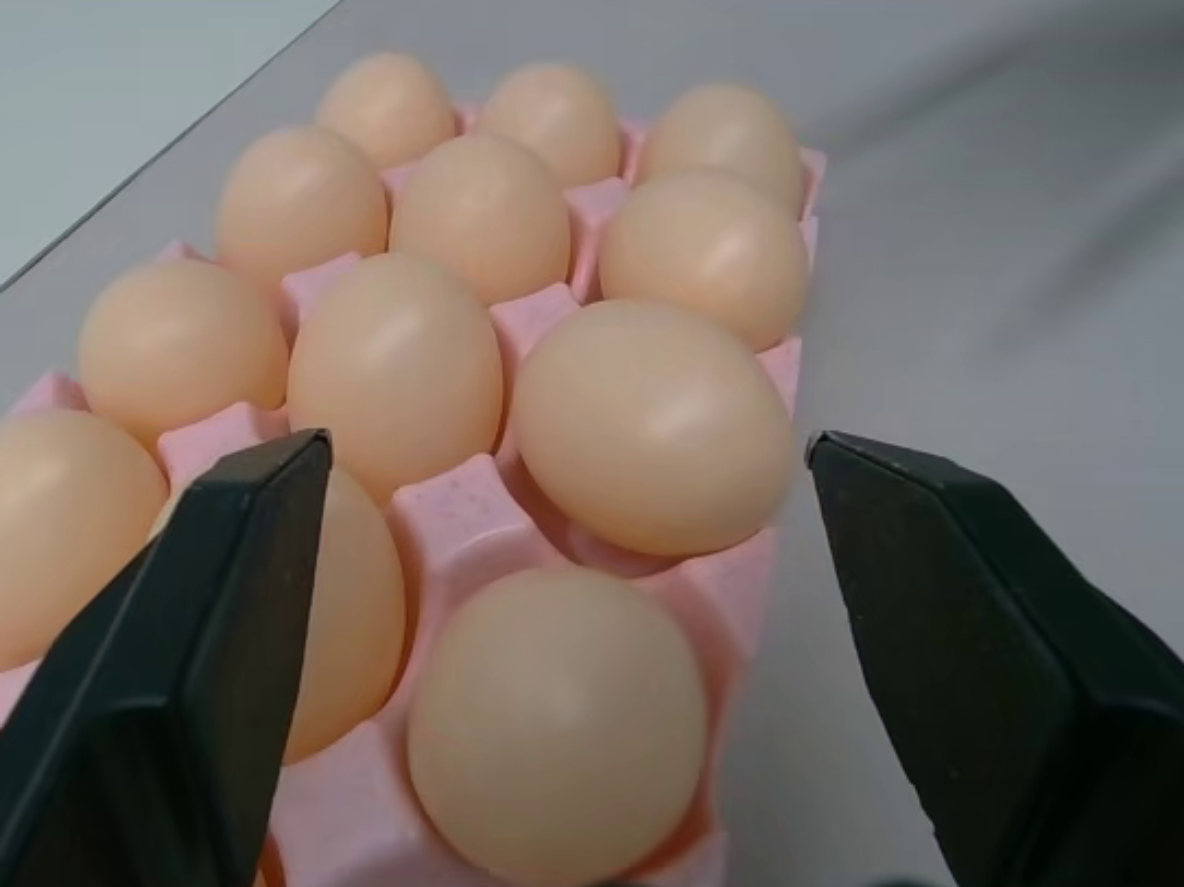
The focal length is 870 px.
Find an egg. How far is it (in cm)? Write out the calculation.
Position in the image: (560, 706)
Opposite edges: (505, 880), (614, 580)
Span in the image = √((614 − 505)² + (880 − 580)²) = 319 px
True span ≈ 3.8 cm
Distance = focal length × true span ÷ span in the image = 870 × 3.8 ÷ 319 = 10.4 cm
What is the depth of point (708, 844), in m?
0.105
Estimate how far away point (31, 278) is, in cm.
23.5
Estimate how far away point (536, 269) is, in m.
0.170
